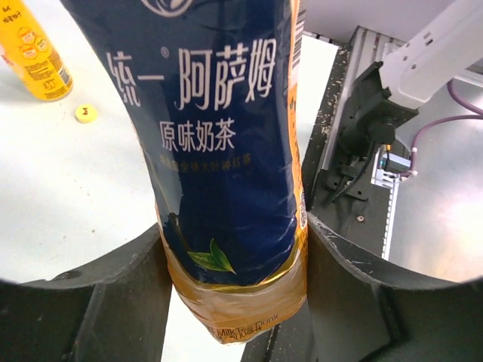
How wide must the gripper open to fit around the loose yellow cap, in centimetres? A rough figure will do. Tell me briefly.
roughly 3 cm
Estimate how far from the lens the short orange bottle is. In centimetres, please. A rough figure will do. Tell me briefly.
42 cm from the camera.
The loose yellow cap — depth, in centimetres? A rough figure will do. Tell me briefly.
Approximately 48 cm.
